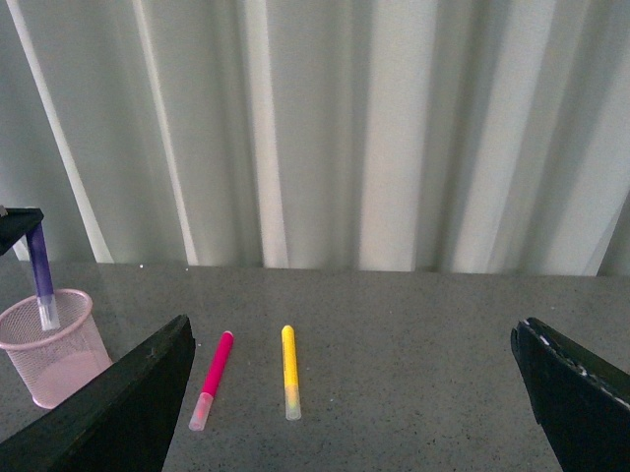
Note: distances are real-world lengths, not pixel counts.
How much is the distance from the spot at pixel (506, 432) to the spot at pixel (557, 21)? roughly 47.5cm
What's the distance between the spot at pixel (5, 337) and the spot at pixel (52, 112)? roughly 31.5cm
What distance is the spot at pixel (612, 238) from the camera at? roughly 62.3cm
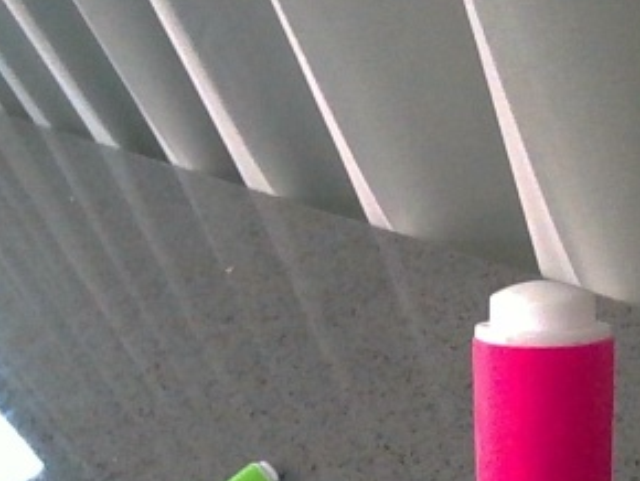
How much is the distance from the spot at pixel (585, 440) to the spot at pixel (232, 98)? roughly 54.3cm
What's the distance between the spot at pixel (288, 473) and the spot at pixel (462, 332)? roughly 11.2cm
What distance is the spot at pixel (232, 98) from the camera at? roughly 61.0cm
